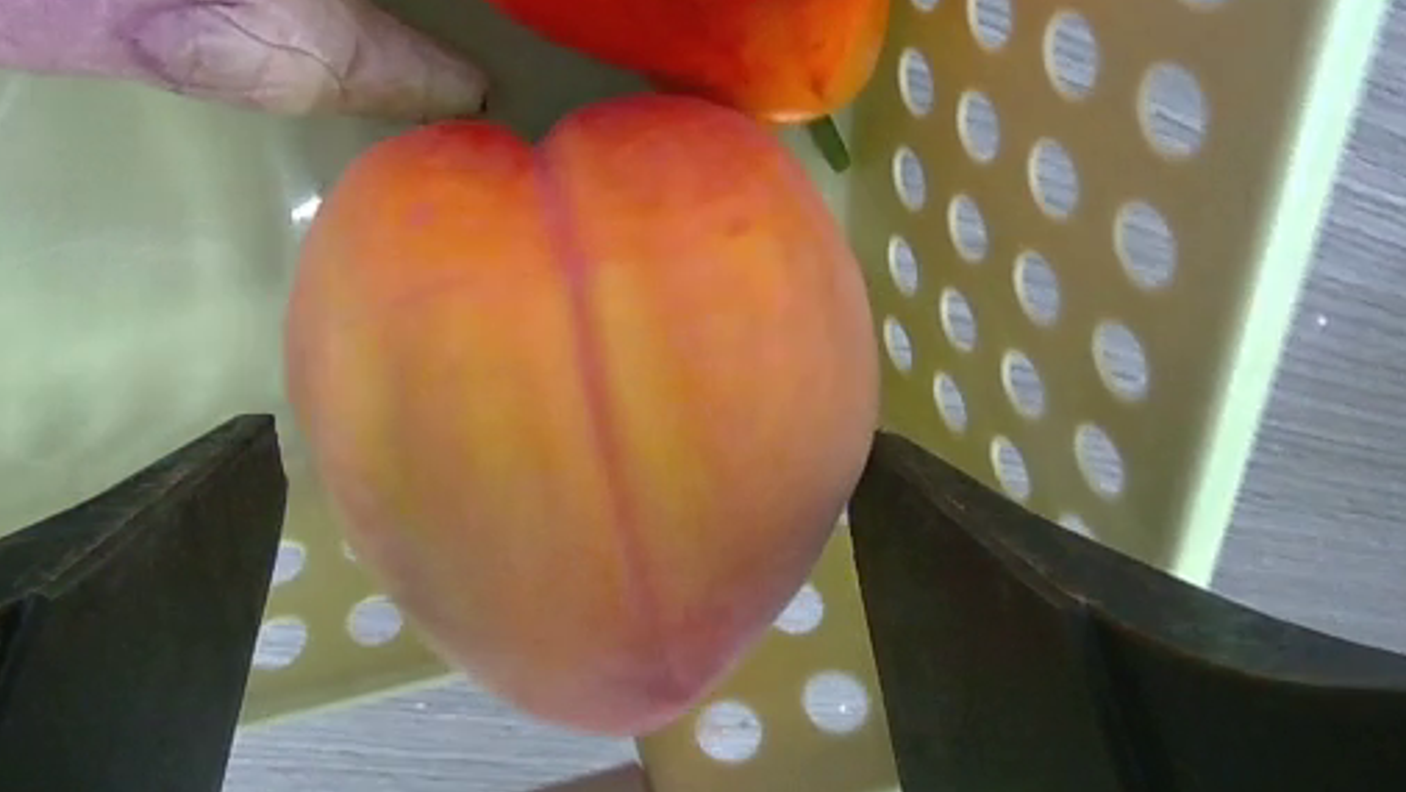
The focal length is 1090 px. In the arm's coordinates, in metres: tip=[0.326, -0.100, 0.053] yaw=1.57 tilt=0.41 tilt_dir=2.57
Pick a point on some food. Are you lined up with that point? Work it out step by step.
Food: at (582, 354)
Where the gripper would land: (563, 442)
Error right in the picture: about -0.005 m
Error up in the picture: about 0.033 m
Picture right, in the arm's axes = (cos(yaw), sin(yaw)) = (cos(1.57), sin(1.57)) = (0.001, 1.000)
Picture up, in the arm's axes = (-sin(yaw), cos(yaw)) = (-1.000, 0.001)
Move = error right * picture right + error up * picture up = -0.005 * (0.001, 1.000) + 0.033 * (-1.000, 0.001) = (-0.033, -0.005) m
New position = tip + move = (0.326, -0.100) + (-0.033, -0.005) = (0.293, -0.105) m
Length of the move = sqrt((-0.033)^2 + (-0.005)^2) = 0.033 m
Lined up (within 0.02 m)? 0.033 >= 0.02, so no
